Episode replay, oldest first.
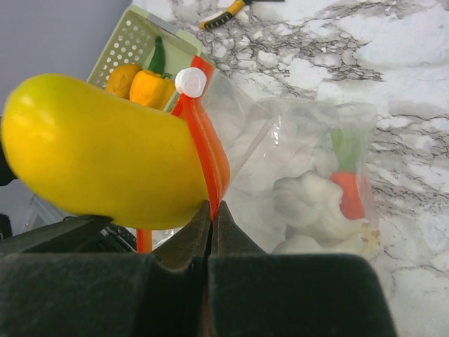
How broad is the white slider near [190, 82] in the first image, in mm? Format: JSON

{"result_mm": 15}

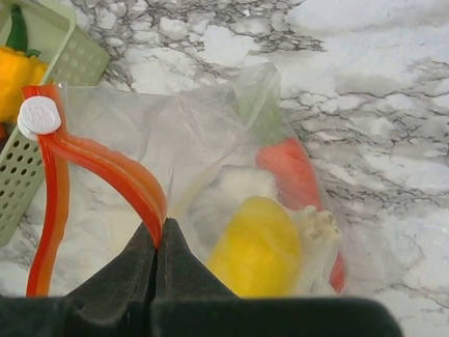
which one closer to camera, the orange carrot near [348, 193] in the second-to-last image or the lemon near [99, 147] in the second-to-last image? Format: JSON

{"result": "lemon"}

